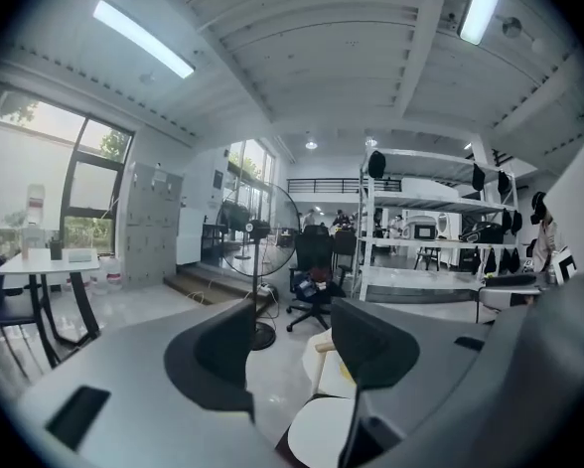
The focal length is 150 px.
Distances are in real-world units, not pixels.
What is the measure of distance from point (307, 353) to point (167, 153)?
404.7 cm

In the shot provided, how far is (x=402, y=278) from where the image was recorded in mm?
1391

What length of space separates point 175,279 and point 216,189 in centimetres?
268.4

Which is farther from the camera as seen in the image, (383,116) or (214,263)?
(214,263)

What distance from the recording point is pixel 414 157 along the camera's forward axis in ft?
4.07

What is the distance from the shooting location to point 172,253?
2.49m

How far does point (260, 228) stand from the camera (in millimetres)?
1372

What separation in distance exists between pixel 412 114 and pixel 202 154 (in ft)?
15.09

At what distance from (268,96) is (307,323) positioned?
3289 mm

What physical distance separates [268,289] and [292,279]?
65.8 cm

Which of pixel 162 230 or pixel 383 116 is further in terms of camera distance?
pixel 162 230

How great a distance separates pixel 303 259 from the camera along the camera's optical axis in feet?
6.59

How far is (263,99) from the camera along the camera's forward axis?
6.114 feet

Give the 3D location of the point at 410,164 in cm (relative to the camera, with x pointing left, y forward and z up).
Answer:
(-143.2, 142.6, 81.5)

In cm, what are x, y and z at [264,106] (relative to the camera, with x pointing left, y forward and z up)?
(44.6, 194.2, 203.8)

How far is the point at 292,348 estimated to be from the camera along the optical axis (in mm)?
1317

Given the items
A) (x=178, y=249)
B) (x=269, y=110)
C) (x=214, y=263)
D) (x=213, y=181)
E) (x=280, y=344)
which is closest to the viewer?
(x=280, y=344)

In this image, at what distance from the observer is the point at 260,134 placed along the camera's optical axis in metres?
2.44

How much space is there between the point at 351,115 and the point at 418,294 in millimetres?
2943

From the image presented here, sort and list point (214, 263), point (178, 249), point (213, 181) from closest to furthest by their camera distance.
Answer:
point (178, 249) → point (214, 263) → point (213, 181)

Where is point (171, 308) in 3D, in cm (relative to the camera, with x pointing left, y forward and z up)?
(163.4, 164.3, -104.4)

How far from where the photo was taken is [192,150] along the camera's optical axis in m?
2.98

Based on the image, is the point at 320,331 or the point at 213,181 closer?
the point at 320,331
